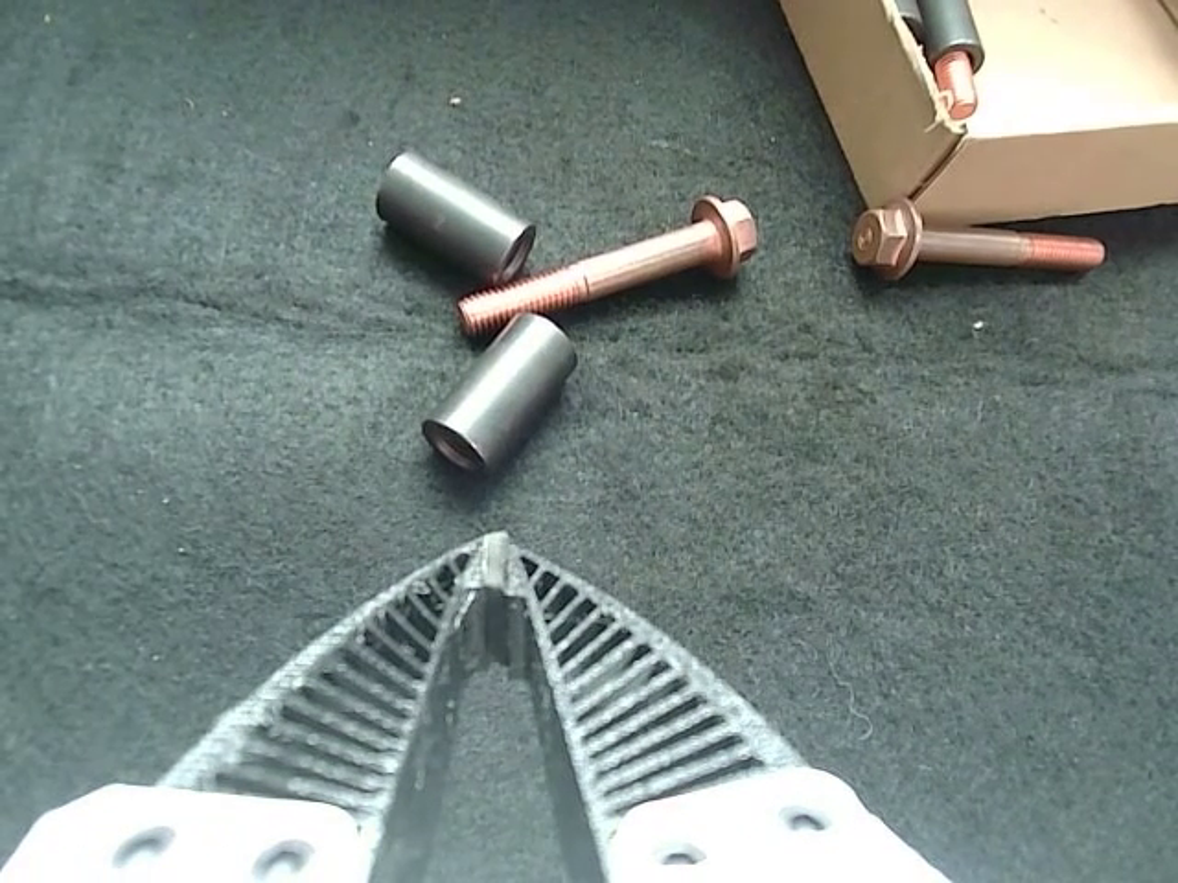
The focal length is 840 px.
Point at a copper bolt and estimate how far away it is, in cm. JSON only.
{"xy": [718, 243], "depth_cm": 23.2}
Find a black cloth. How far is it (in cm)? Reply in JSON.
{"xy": [889, 501], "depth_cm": 22.3}
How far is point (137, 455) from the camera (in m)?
0.19
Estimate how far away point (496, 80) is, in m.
0.25
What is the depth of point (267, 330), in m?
0.21
